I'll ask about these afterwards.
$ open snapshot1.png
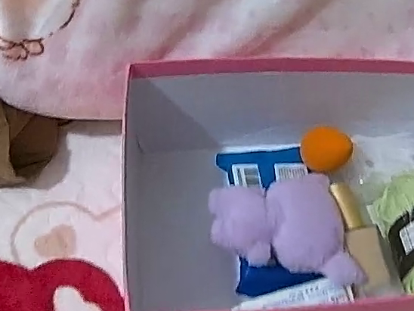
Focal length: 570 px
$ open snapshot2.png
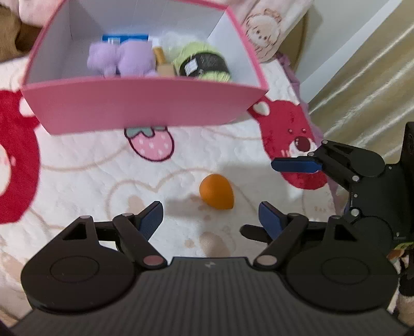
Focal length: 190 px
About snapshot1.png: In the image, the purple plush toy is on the right.
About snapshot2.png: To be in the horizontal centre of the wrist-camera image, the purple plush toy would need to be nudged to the right.
